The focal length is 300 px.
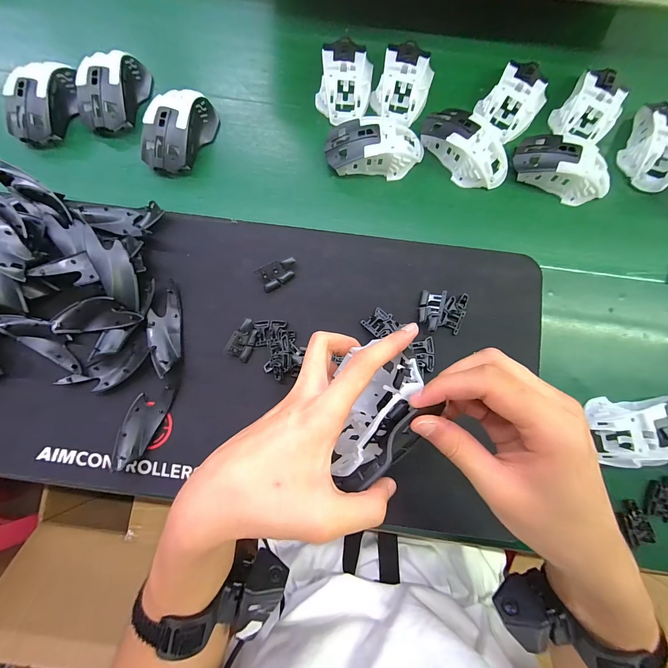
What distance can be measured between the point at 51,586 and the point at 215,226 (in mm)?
703

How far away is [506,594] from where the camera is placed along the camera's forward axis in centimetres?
23.1

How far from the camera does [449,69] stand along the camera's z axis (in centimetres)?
40.1

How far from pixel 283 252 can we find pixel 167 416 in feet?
0.70

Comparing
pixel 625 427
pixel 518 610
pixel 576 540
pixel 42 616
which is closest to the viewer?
pixel 576 540

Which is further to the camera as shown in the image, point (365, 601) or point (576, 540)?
point (365, 601)

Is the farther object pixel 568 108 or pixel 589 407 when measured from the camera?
pixel 568 108

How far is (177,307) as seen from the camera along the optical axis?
333mm

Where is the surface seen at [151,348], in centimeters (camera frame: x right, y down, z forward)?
(-19.0, 1.5, 31.6)

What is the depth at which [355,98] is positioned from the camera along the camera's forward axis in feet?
1.20

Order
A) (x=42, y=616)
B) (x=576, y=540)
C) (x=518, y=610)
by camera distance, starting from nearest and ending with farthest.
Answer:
(x=576, y=540)
(x=518, y=610)
(x=42, y=616)

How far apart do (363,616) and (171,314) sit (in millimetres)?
370

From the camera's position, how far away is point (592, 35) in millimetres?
461

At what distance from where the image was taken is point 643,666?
0.657ft

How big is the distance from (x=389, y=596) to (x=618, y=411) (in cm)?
29.9

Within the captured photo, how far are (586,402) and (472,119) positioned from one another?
339 mm

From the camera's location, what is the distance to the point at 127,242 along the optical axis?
0.33 metres

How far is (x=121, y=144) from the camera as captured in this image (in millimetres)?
391

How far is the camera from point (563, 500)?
6.26 inches

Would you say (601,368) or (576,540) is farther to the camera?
(601,368)

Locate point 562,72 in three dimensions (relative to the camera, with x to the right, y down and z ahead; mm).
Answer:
(292, -335, 389)

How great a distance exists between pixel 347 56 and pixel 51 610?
0.96 m

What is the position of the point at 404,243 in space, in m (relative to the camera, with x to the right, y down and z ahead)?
(0.079, -0.102, 0.343)
